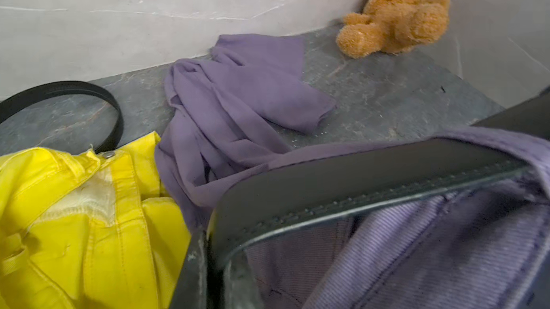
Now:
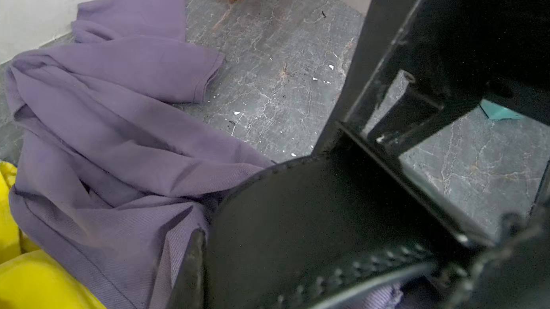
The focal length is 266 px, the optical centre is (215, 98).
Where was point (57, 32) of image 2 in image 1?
[199, 52]
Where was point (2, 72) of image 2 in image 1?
[161, 70]
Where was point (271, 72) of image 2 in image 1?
[380, 128]
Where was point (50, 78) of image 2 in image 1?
[197, 81]
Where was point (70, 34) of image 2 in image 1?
[208, 55]
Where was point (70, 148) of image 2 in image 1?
[204, 136]
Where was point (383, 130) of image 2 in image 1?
moved
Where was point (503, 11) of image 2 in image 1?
out of view
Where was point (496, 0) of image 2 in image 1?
out of view
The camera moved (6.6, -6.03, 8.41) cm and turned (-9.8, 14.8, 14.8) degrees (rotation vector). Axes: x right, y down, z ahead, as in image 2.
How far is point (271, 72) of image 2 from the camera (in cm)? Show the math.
Match in image 1: (380, 128)
Lens distortion: small
Corrected for the turn = (380, 128) rotated by (9.8, -14.8, -14.8) degrees = (294, 51)
Disparity in x = 294 − 271 = 23 px
Pixels from centre = 294 − 215 = 79 px
Depth = (focal length × move right − pixels from centre × move ahead) ÷ disparity = (266 × 6.6 − 79 × 8.41) ÷ 23 = (1755.6 − 664.39) ÷ 23 = 1091.21 ÷ 23 = 47.4 cm
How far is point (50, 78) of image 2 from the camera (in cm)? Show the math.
Match in image 1: (197, 81)
Lens distortion: small
Corrected for the turn = (197, 81) rotated by (9.8, -14.8, -14.8) degrees = (114, 47)
Disparity in x = 114 − 50 = 64 px
Pixels from centre = 114 − 215 = -101 px
Depth = (focal length × move right − pixels from centre × move ahead) ÷ disparity = (266 × 6.6 − (-101) × 8.41) ÷ 64 = (1755.6 − (-849.41)) ÷ 64 = 2605.01 ÷ 64 = 40.7 cm
